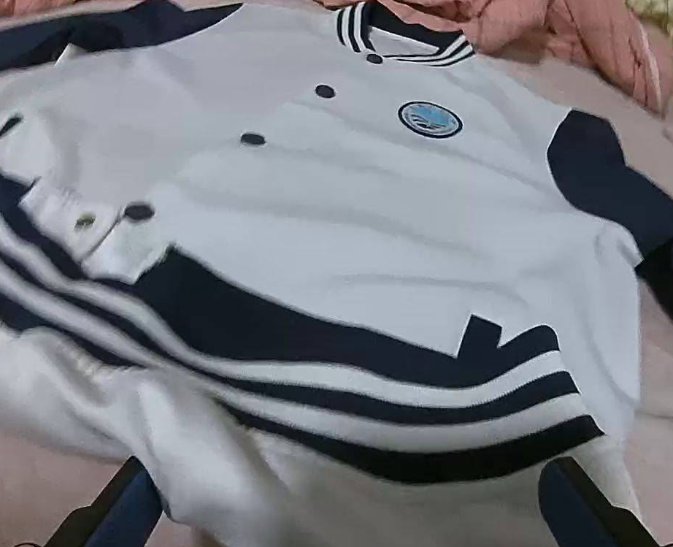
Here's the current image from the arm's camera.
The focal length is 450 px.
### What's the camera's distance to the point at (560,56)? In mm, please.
The range from the camera to the point at (560,56) is 682 millimeters.

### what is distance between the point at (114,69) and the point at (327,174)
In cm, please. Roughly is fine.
The distance of the point at (114,69) from the point at (327,174) is about 29 centimeters.

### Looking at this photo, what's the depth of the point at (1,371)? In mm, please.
The distance from the camera to the point at (1,371) is 139 millimeters.

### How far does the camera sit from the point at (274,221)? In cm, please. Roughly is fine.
The point at (274,221) sits 25 centimeters from the camera.

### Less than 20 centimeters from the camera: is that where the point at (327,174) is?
No.

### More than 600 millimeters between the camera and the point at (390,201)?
No.

